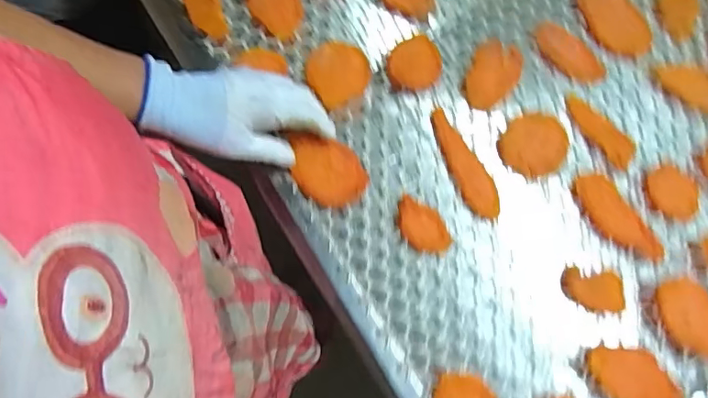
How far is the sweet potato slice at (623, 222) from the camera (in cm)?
51.5
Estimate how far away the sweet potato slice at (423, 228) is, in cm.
51.0
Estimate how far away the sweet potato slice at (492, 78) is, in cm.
54.6
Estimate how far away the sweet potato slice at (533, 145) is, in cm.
52.6
